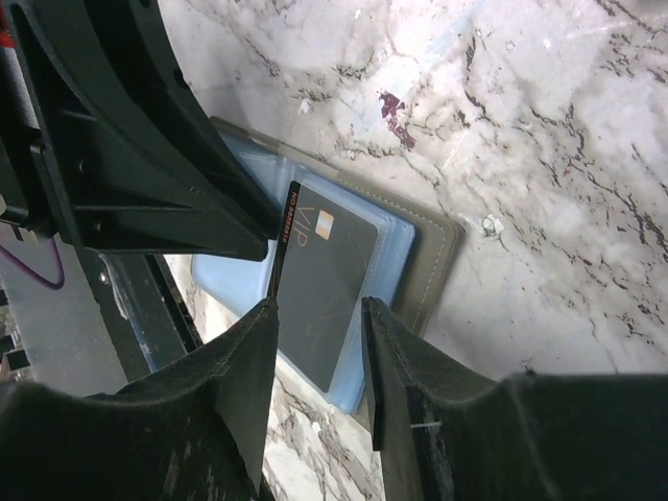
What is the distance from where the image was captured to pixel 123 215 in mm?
179

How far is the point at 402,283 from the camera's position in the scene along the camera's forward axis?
0.553 feet

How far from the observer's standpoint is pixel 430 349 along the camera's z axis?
9.5cm

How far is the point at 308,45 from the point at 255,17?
4.1cm

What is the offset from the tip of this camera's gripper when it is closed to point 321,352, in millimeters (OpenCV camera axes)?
(-1, 26, 38)

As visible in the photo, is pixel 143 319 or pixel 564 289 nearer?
pixel 564 289

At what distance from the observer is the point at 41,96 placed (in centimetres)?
13.4

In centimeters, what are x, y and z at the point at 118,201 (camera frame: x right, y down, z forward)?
(-9.0, -2.1, 16.7)

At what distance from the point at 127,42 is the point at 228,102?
0.068 metres

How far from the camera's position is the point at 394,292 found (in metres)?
0.165

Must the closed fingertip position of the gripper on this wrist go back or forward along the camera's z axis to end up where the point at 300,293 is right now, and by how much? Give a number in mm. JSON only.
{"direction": "forward", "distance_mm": 42}

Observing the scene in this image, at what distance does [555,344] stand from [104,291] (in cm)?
38.8

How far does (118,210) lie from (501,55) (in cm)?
15.4

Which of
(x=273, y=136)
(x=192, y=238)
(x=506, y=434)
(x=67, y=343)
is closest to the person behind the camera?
(x=506, y=434)

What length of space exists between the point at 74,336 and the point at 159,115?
414 mm

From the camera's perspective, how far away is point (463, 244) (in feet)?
0.490

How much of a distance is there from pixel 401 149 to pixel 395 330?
80mm

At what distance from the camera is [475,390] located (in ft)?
0.224

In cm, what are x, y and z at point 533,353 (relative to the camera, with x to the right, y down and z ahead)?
(6.7, 3.4, 13.9)

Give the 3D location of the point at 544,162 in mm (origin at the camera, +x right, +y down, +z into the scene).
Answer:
(65, -29, 127)

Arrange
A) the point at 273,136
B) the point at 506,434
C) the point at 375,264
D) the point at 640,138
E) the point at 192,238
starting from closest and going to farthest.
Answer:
the point at 506,434 < the point at 640,138 < the point at 375,264 < the point at 192,238 < the point at 273,136

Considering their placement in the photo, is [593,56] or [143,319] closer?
[593,56]

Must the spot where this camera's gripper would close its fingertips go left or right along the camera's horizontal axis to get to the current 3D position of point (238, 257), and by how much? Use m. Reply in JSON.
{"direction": "left", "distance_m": 0.040}

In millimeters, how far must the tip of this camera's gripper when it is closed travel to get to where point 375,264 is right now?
28

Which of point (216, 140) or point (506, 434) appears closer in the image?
point (506, 434)

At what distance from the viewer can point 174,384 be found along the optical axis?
0.074m

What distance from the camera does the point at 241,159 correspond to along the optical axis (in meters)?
0.208
